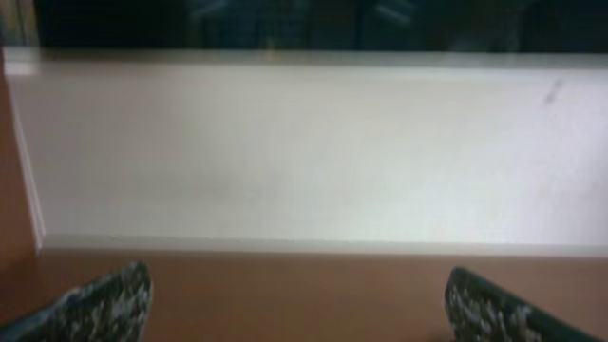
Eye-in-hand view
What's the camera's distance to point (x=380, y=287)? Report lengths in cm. 51.0 centimeters.
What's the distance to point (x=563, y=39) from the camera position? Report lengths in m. 0.624 meters.
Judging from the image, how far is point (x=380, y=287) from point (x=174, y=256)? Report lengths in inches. 15.5 inches.
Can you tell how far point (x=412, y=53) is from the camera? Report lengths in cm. 62.6 centimeters.
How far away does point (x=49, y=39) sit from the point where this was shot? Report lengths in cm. 65.1 centimeters.
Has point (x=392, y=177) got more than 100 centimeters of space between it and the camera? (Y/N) N.
